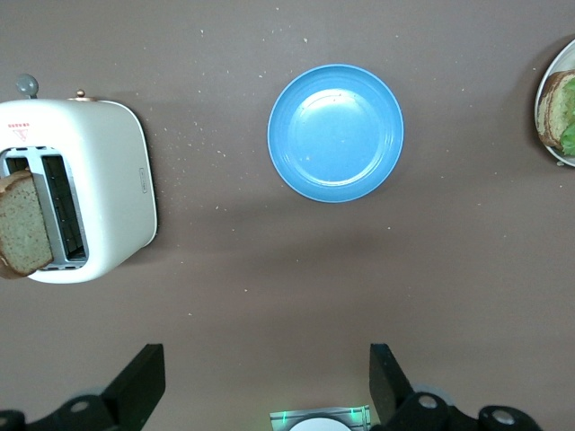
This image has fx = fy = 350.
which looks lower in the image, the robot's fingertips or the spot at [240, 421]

In the image, the spot at [240, 421] appears lower than the robot's fingertips.

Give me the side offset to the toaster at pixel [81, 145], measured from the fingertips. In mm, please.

Roughly 227 mm left for the toaster at pixel [81, 145].

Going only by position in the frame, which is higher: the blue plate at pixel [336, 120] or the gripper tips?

The blue plate at pixel [336, 120] is higher in the frame.

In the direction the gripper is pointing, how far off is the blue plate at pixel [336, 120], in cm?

37 cm ahead.

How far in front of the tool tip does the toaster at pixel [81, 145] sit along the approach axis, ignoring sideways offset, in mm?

The toaster at pixel [81, 145] is 238 mm ahead.

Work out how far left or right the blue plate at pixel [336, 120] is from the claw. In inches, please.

Looks like 3 in right.

